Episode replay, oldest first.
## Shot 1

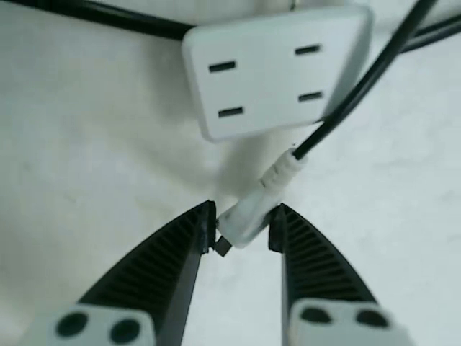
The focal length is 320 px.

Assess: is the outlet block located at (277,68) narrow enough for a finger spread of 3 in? yep
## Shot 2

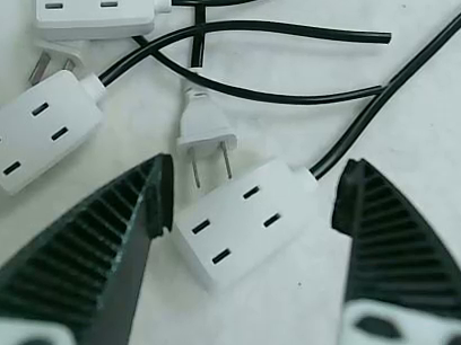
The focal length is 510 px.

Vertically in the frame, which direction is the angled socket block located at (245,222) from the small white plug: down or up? down
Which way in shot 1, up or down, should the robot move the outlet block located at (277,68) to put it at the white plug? down
